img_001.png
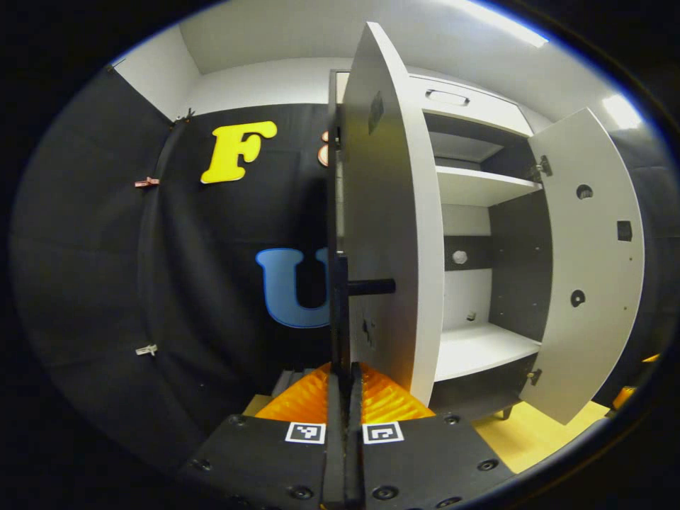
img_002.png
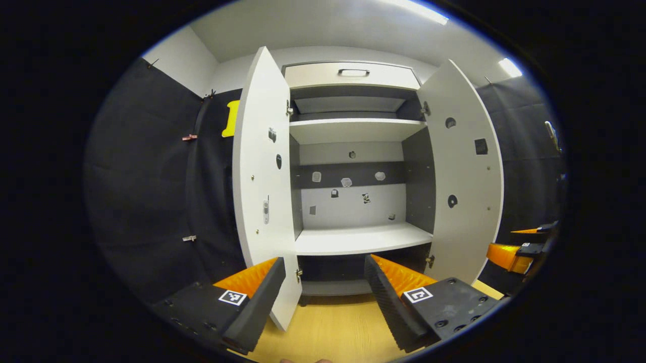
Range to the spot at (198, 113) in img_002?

0.762 m

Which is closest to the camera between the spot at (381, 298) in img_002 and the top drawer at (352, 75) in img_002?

The spot at (381, 298) in img_002

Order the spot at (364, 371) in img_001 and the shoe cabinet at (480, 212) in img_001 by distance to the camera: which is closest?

The spot at (364, 371) in img_001

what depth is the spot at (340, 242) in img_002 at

0.535 m

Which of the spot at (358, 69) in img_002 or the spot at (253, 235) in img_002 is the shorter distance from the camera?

The spot at (253, 235) in img_002

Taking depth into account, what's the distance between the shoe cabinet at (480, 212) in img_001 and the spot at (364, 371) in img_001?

0.224 m

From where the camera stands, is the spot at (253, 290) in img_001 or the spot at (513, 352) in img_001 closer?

The spot at (513, 352) in img_001

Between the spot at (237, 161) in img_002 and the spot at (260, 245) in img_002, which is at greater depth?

The spot at (260, 245) in img_002

